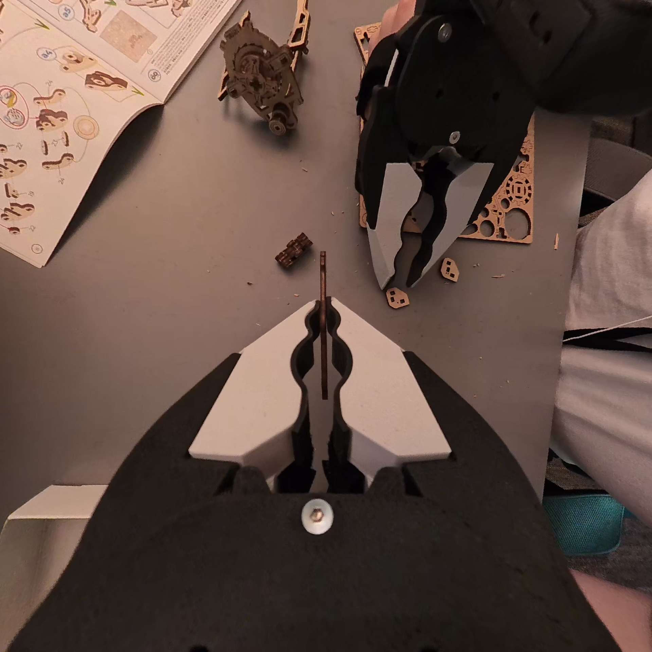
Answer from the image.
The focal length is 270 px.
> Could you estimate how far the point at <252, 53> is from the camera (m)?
Approximately 0.177 m.
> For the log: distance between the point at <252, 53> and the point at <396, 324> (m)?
Approximately 0.218 m.
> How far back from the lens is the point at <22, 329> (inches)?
Approximately 7.4 in.
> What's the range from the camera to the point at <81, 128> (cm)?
Approximately 18.5 cm.
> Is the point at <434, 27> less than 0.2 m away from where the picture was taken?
Yep.
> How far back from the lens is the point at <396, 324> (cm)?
Approximately 24.5 cm.
